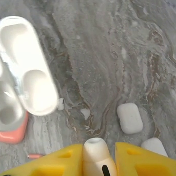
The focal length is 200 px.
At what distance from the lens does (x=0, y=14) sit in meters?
0.43

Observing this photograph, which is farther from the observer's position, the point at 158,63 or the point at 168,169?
the point at 158,63

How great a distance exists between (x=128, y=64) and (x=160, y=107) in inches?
4.69

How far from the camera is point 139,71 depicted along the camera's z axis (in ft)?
1.52

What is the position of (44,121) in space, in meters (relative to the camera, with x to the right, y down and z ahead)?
(-0.077, 0.059, 0.362)

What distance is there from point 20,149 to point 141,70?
0.30m

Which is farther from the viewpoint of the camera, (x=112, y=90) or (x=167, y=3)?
(x=167, y=3)

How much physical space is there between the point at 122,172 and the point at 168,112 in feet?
1.31

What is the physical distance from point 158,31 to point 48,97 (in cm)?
49.5

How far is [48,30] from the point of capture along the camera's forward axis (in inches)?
17.52

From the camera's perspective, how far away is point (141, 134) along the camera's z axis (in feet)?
1.31

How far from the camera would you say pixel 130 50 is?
482 millimetres

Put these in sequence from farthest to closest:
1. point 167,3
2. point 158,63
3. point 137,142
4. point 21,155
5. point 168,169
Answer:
point 167,3 → point 158,63 → point 137,142 → point 21,155 → point 168,169

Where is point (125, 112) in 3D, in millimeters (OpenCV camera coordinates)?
(72, 47, 387)

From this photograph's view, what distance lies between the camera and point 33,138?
34.6cm

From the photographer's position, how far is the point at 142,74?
0.46 meters

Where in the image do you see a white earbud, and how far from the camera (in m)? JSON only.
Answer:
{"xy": [99, 169], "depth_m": 0.085}

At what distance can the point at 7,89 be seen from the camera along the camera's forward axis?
115 millimetres
